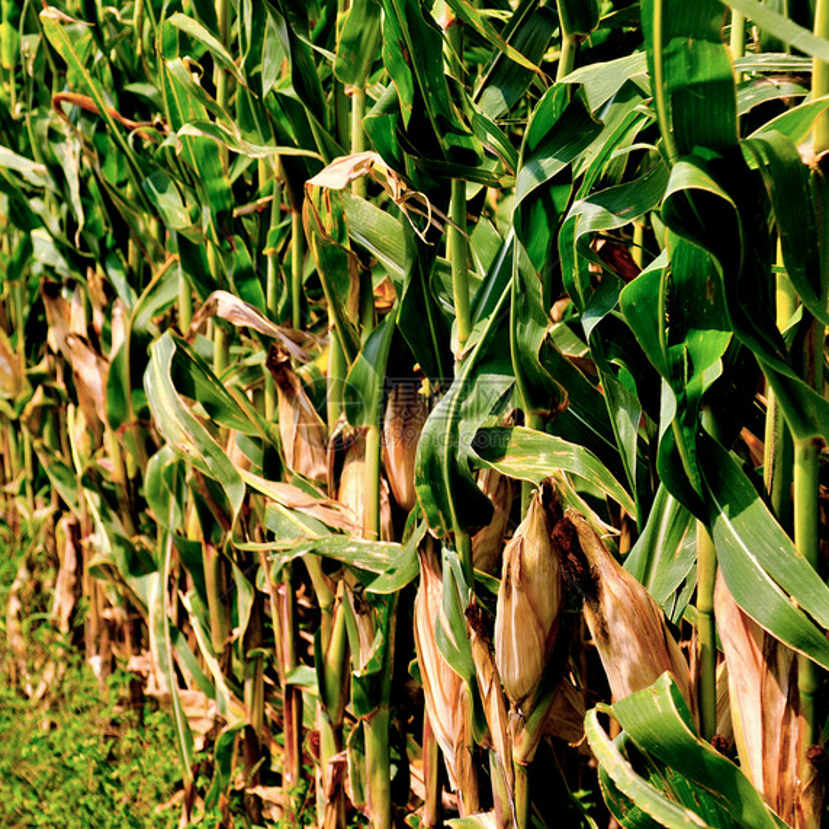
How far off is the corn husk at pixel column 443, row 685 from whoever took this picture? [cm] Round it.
about 152 cm

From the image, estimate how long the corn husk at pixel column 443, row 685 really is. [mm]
about 300 mm

